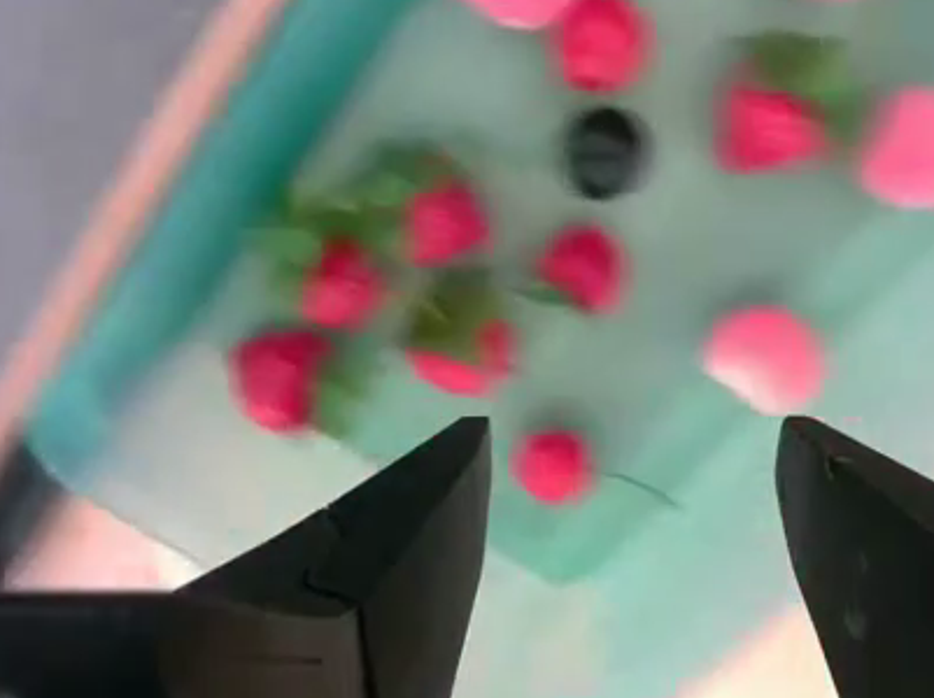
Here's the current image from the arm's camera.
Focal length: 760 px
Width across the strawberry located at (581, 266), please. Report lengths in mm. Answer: 27 mm
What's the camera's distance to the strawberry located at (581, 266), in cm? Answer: 22.9 cm
